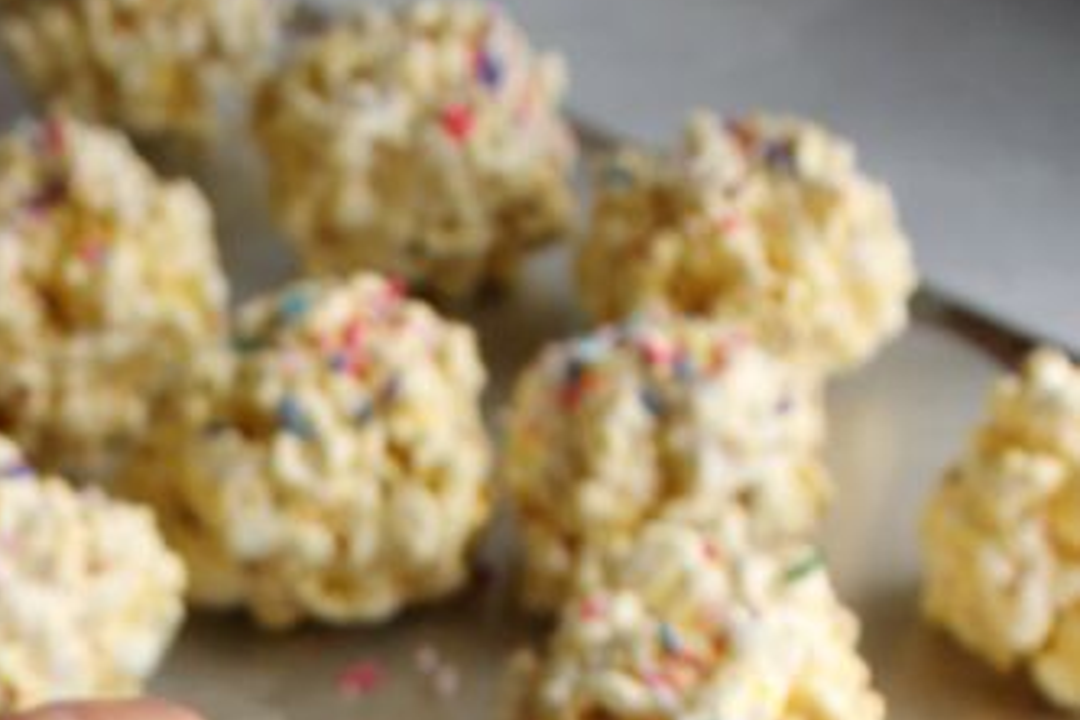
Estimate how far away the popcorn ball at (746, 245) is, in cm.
89.9
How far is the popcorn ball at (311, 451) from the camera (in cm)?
85.6
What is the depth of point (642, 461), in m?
0.853
